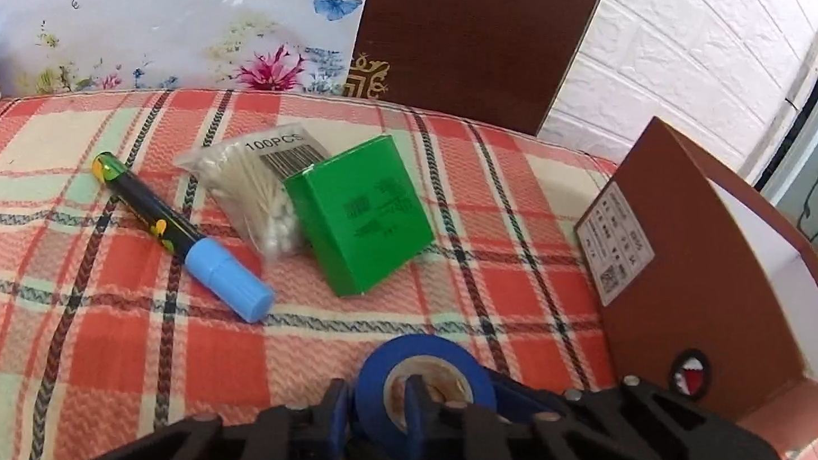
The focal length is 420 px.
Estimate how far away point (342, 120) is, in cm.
29.6
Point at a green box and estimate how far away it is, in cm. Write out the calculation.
Position in the image: (362, 217)
Endpoints: (335, 156), (388, 275)
Apparent size = √((388 - 335)² + (275 - 156)²) = 130 px
True size ≈ 6.1 cm
Depth = focal length × true size / apparent size = 420 × 6.1 / 130 = 19.7 cm
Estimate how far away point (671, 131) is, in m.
0.205
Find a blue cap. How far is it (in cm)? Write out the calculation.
Position in the image: (212, 265)
Endpoints: (217, 295), (242, 265)
Apparent size = √((242 - 217)² + (295 - 265)²) = 39 px
True size ≈ 1.7 cm
Depth = focal length × true size / apparent size = 420 × 1.7 / 39 = 18.3 cm
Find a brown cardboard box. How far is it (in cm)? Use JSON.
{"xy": [700, 270], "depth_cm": 16.0}
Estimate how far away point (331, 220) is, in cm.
17.8
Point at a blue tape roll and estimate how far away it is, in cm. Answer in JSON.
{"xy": [381, 431], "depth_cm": 13.5}
